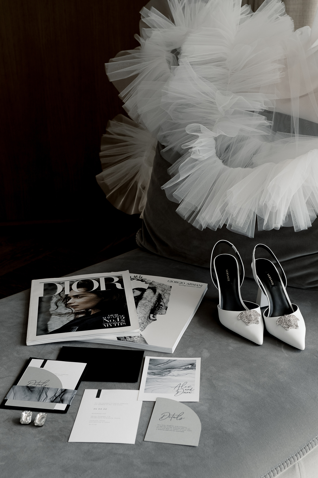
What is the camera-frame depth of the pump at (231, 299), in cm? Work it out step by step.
Opposite edges: (223, 240), (246, 338)
Real size across the line of sight: about 22.0 cm
Apparent size = sqrt((246 - 223)^2 + (338 - 240)^2) = 101 px
Focal length: about 660 px
Depth = focal length * real size / apparent size = 660 * 22.0 / 101 = 143.8 cm
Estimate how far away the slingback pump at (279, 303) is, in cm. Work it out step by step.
Opposite edges: (262, 244), (290, 345)
Real size across the line of sight: about 22.4 cm
Apparent size = sqrt((290 - 262)^2 + (345 - 244)^2) = 105 px
Depth = focal length * real size / apparent size = 660 * 22.4 / 105 = 140.8 cm
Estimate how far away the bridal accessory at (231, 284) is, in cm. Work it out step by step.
Opposite edges: (222, 240), (245, 338)
Real size across the line of sight: about 21.9 cm
Apparent size = sqrt((245 - 222)^2 + (338 - 240)^2) = 101 px
Depth = focal length * real size / apparent size = 660 * 21.9 / 101 = 143.1 cm
